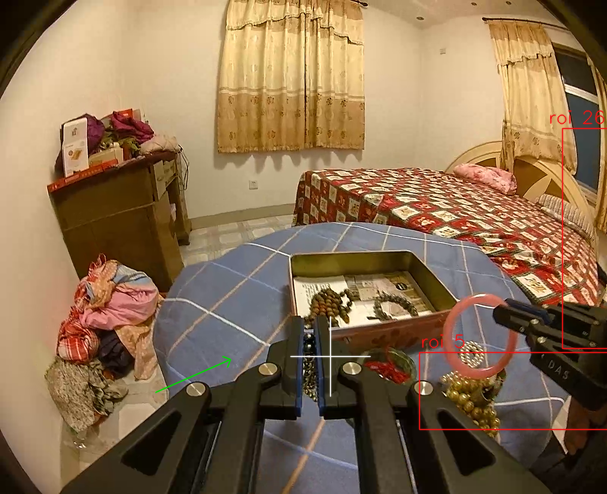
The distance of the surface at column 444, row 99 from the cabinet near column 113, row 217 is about three hundred twenty-nine centimetres.
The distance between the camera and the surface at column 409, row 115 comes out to two hundred twenty-eight centimetres.
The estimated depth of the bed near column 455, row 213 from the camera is sixty-eight centimetres.
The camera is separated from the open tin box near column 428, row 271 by thirty centimetres.
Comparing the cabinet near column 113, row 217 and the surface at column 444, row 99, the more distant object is the surface at column 444, row 99.
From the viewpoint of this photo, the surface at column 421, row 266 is thirty-two centimetres away.
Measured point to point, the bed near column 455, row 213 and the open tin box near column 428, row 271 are fifty-four centimetres apart.
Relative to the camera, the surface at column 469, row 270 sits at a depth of thirty-seven centimetres.
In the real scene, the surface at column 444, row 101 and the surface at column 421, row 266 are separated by two hundred ninety-three centimetres, point to point.
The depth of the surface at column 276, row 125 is one hundred eighty-six centimetres.
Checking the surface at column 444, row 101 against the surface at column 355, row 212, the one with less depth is the surface at column 355, row 212.
